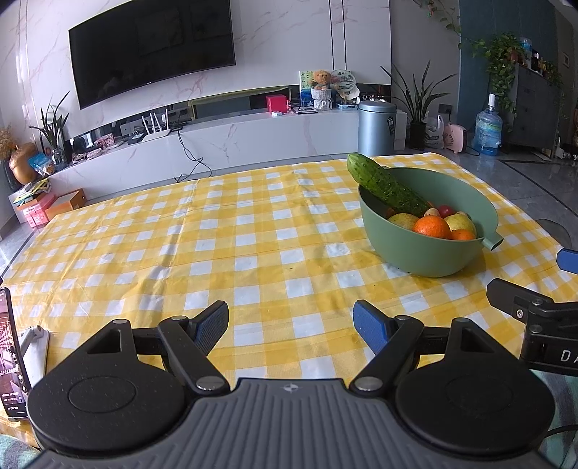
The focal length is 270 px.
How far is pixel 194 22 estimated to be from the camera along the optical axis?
1245 mm

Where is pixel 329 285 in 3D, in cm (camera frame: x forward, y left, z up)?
(31.8, -4.7, -5.4)

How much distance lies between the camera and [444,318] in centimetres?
25.8

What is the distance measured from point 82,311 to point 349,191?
505mm

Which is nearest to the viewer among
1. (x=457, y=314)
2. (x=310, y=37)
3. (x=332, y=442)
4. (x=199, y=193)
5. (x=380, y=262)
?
(x=332, y=442)

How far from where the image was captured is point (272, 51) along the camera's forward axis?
154.8cm

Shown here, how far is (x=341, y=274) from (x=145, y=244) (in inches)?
12.75

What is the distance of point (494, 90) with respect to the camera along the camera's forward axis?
175.8 cm

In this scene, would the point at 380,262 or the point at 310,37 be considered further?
the point at 310,37

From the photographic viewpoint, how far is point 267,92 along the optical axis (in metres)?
1.745

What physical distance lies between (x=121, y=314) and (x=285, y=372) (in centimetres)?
22.4

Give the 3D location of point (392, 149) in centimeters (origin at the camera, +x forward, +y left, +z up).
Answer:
(163.5, -68.2, 61.4)

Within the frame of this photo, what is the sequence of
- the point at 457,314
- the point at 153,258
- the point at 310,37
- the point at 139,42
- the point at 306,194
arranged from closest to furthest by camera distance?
the point at 457,314 → the point at 153,258 → the point at 306,194 → the point at 139,42 → the point at 310,37

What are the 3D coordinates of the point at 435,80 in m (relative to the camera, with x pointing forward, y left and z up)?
(1.804, -1.272, 1.410)

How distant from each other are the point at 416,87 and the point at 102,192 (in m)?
2.572

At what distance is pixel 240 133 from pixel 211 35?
74.4 cm

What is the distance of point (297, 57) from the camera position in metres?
1.605

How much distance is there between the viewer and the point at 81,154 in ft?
5.238

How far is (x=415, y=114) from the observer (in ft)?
5.907

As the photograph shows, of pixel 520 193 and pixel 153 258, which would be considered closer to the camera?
pixel 153 258

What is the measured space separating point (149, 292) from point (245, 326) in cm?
14.7

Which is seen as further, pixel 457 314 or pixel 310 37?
pixel 310 37

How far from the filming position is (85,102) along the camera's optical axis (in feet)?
4.453
